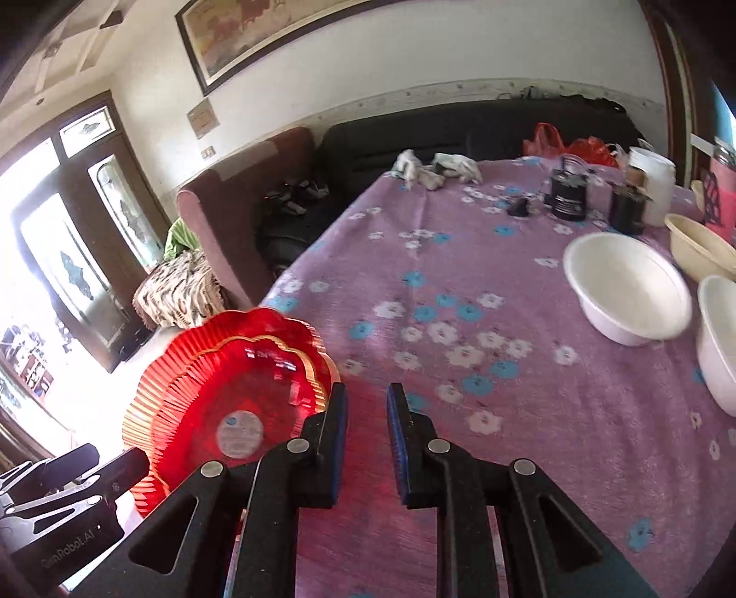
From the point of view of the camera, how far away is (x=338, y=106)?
1387 mm

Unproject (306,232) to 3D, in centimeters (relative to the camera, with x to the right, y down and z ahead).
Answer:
(-25.5, -38.1, 121.5)

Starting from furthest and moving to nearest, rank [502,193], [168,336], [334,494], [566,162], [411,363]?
[168,336] → [502,193] → [566,162] → [411,363] → [334,494]

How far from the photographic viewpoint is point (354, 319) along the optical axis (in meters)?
0.273

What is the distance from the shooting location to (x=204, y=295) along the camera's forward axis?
4.530 feet

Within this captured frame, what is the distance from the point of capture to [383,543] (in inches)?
4.96

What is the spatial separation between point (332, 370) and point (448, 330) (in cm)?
10.9

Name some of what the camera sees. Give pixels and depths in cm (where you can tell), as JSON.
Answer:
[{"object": "cream bowl", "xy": [699, 248]}, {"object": "white bowl", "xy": [628, 287]}, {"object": "purple floral tablecloth", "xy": [460, 368], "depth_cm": 20.4}, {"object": "white container", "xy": [652, 180]}]

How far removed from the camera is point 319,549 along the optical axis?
12.9 centimetres

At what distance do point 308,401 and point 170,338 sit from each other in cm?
229.1

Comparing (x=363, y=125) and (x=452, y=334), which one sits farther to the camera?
(x=363, y=125)

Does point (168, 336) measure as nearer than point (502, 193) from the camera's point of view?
No

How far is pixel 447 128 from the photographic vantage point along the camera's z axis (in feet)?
3.688

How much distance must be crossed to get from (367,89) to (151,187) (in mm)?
2556

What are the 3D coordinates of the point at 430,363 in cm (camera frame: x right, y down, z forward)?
(5.3, 3.6, 21.5)

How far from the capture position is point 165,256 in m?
2.186

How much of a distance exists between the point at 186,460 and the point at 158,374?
86 mm

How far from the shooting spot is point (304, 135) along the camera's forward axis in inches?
58.88
